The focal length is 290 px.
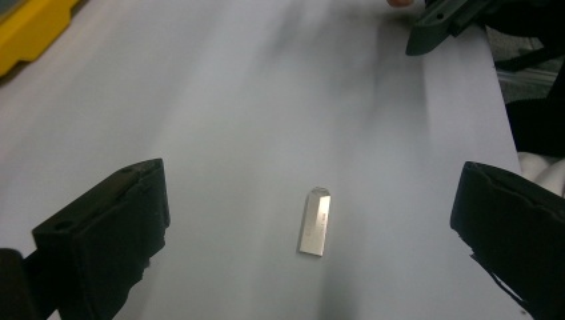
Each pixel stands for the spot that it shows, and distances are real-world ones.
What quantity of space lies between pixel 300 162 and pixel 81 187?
0.420 ft

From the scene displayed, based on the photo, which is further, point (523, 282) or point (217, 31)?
point (217, 31)

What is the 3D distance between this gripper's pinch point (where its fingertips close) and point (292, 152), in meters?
0.069

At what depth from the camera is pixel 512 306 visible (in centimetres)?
13.8

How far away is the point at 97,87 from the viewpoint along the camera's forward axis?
20.6 cm

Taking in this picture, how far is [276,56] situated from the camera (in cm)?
22.8

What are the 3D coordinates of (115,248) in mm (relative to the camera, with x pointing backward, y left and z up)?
(-64, 37, -20)

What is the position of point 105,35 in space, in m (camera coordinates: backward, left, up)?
(-0.238, 0.146, 0.103)

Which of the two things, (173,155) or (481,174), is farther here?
(173,155)

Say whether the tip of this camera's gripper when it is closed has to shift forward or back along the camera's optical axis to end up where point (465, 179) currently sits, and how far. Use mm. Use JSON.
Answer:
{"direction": "back", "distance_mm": 31}

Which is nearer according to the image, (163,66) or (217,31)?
(163,66)

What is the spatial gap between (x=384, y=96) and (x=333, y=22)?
93 millimetres

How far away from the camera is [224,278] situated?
141 mm

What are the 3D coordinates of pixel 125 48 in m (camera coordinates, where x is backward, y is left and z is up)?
(-0.229, 0.124, 0.089)

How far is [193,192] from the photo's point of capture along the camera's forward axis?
0.165 meters

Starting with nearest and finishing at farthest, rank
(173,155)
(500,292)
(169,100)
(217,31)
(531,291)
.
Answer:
1. (531,291)
2. (500,292)
3. (173,155)
4. (169,100)
5. (217,31)

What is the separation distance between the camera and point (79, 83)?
208mm

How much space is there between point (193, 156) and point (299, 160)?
0.212 feet

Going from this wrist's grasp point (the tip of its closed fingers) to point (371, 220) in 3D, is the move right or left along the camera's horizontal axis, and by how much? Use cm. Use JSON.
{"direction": "right", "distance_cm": 3.9}

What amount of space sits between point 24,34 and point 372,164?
0.855ft

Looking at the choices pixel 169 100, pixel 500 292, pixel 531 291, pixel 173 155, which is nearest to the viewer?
pixel 531 291

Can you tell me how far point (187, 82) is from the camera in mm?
211

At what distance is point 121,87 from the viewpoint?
207mm

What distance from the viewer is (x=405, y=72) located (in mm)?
221

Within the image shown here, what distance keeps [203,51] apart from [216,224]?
0.145 metres

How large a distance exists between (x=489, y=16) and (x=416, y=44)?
171 millimetres

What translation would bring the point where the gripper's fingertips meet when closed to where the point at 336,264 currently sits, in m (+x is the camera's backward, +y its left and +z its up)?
(-0.033, -0.017, -0.046)
